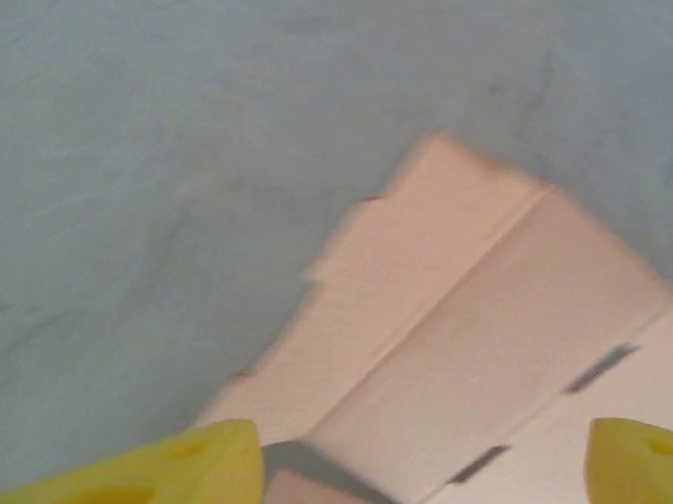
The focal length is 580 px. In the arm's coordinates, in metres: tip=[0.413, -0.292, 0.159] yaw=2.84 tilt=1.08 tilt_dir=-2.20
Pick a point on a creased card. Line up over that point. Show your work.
Creased card: pixel (457, 303)
Spot straight below the gripper: (267, 499)
Gap right in the image ~ 0.021 m
Gap up in the image ~ 0.037 m
Image right, in the arm's axes = (cos(yaw), sin(yaw)) = (cos(2.84), sin(2.84)) = (-0.955, 0.297)
Image up, in the arm's axes = (-sin(yaw), cos(yaw)) = (-0.297, -0.955)
Move = gap right * image right + gap up * image up = 0.021 * (-0.955, 0.297) + 0.037 * (-0.297, -0.955) = (-0.031, -0.029) m
Target = tip + move = (0.413, -0.292) + (-0.031, -0.029) = (0.382, -0.321) m
Length of the move = sqrt((-0.031)**2 + (-0.029)**2) = 0.042 m
Already lined up (within 0.02 m)? 0.042 >= 0.02, so no
